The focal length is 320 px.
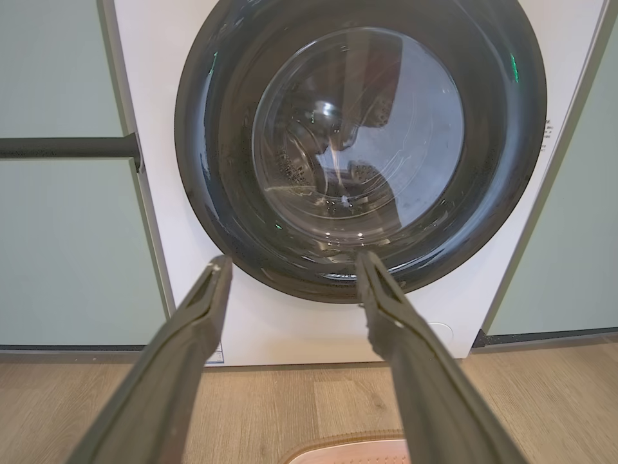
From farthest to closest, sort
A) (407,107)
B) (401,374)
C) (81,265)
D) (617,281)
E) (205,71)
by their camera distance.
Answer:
(617,281)
(81,265)
(407,107)
(205,71)
(401,374)

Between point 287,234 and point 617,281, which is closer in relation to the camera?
point 287,234

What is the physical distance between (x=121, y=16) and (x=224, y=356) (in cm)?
59.1

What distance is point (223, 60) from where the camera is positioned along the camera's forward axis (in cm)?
36.0

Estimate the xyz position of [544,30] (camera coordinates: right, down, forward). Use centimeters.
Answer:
(30.6, -26.1, 39.4)

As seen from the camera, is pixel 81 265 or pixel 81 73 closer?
pixel 81 73

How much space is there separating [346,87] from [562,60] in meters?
0.29

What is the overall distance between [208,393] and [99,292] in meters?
0.29

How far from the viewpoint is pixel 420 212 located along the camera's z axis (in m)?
0.50

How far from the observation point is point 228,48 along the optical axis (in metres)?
0.35

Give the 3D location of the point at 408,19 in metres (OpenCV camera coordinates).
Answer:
(0.119, -0.255, 0.369)

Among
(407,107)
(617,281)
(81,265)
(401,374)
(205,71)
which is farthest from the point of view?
(617,281)

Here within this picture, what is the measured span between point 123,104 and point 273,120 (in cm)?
19.7

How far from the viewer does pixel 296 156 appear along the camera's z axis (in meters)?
0.47

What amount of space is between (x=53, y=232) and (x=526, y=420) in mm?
926

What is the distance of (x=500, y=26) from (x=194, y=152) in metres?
0.41

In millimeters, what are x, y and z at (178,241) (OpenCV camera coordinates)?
(-208, 16, 501)

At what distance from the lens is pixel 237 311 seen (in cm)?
58.4

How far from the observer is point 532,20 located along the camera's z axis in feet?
1.27

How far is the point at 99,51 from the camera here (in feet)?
1.20

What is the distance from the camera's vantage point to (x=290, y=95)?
0.42m

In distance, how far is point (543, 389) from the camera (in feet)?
2.24
